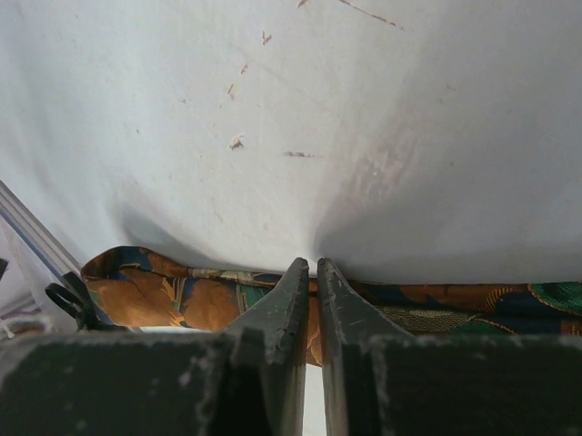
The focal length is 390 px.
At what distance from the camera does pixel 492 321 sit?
10.7 centimetres

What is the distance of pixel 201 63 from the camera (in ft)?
0.485

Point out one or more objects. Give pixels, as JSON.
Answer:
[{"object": "brown-orange-green tie", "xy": [152, 300]}]

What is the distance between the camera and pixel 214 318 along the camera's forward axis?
0.196m

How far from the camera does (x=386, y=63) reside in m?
0.101

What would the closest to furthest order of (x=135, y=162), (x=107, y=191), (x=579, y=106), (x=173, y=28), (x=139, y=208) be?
(x=579, y=106) < (x=173, y=28) < (x=135, y=162) < (x=139, y=208) < (x=107, y=191)

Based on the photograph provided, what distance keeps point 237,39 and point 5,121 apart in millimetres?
307

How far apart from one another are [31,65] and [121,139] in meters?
0.095

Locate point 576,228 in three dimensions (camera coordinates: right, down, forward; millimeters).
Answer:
(67, 2, 87)

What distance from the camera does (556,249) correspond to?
0.092 meters

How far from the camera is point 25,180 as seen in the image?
38.3 cm

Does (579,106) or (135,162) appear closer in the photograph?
(579,106)

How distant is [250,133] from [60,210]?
0.918ft

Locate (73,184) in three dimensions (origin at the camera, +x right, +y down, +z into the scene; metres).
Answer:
(-0.162, -0.025, 0.300)

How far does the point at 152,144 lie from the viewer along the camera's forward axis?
198 mm

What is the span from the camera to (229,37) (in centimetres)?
13.3

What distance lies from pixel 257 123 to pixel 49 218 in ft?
1.088

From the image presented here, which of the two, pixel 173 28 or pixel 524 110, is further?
pixel 173 28
